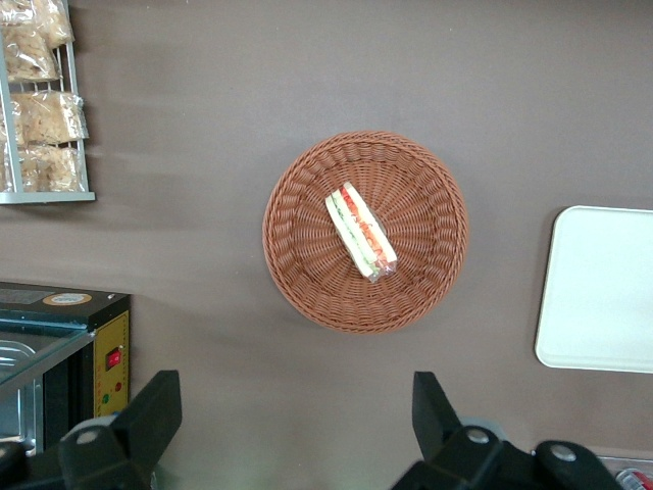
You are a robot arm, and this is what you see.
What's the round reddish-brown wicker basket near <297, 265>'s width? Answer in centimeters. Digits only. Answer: 29.3
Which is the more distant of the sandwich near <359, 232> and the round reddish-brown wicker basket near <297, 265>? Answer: round reddish-brown wicker basket
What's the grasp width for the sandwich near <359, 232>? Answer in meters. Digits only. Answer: 0.053
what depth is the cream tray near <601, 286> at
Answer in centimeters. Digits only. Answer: 63.3
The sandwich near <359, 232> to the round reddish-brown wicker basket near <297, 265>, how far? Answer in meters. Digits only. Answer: 0.133
